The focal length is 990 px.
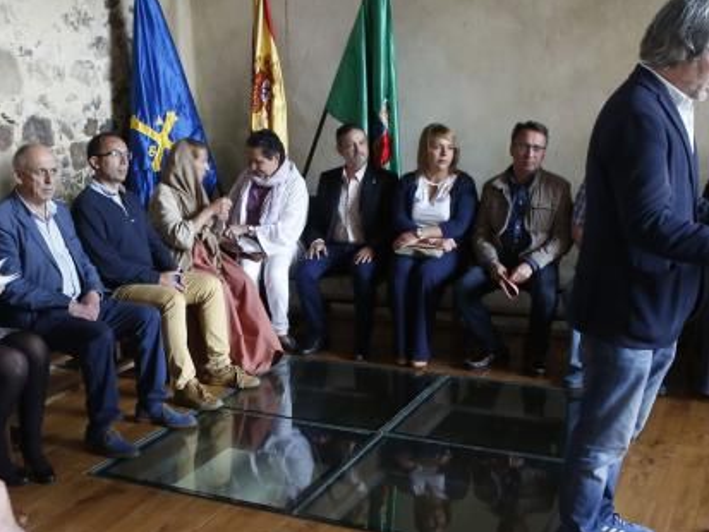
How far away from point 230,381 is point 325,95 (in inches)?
79.2

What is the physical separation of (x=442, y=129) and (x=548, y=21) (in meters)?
0.81

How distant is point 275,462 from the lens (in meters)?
3.48

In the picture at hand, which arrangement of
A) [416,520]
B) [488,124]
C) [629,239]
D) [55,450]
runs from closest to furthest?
[629,239]
[416,520]
[55,450]
[488,124]

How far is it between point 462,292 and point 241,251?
1049 mm

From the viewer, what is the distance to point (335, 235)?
16.5 ft

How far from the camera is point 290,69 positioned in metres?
5.66

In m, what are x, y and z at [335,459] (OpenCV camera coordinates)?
(-0.07, 0.69, 3.49)

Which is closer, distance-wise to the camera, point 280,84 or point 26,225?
point 26,225

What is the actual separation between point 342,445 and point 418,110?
2363mm

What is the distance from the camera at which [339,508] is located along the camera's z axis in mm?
3102

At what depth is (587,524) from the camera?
2.66 metres

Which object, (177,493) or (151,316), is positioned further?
(151,316)

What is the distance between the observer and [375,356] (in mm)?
4830

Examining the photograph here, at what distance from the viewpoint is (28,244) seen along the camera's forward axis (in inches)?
145

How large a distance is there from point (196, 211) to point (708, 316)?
2.28m

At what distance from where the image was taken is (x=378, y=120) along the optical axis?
5.23 meters

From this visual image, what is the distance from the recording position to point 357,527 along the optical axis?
2.97 meters

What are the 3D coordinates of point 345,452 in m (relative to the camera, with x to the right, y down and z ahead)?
(-0.03, 0.68, 3.56)

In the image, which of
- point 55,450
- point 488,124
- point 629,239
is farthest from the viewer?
point 488,124

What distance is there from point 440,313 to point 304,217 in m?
0.97

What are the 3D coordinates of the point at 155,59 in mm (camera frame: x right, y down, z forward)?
(-1019, -1044, 5097)

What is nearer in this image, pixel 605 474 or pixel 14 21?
pixel 605 474
